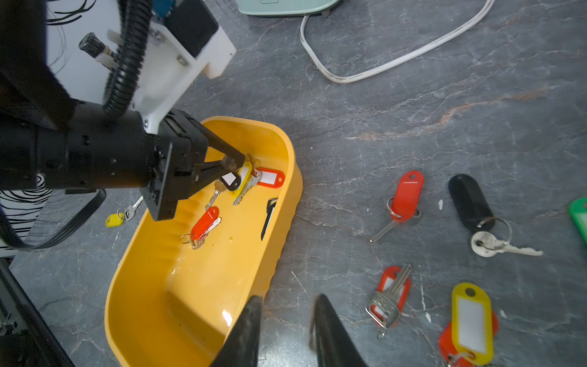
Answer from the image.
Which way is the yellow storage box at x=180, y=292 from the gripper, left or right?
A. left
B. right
A
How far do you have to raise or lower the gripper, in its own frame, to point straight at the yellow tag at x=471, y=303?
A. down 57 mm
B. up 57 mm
A
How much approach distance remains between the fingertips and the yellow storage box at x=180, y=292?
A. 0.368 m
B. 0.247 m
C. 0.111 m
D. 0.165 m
C
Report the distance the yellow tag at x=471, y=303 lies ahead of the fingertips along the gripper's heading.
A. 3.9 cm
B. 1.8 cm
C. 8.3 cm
A
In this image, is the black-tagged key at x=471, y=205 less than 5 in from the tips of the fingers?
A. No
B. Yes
A
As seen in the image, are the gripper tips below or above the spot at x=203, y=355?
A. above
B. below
A
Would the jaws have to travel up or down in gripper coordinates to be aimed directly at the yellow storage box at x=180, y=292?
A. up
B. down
B
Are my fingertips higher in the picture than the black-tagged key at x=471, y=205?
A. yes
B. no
B
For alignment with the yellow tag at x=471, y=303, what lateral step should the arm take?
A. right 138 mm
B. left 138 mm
A
